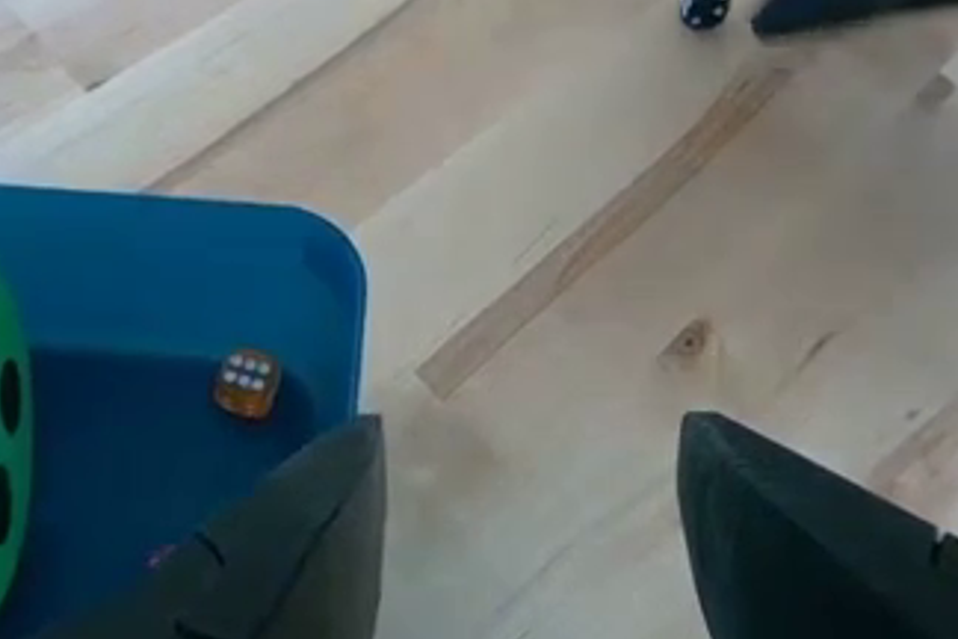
Using pixel coordinates with the origin at the top-left corner, does the tiny orange die at (246,383) have a larger x value than the small dark die at (705,4)? Answer: No.
Swiping the tiny orange die at (246,383) away from the gripper: right or left, from the camera's view? Answer: Left.
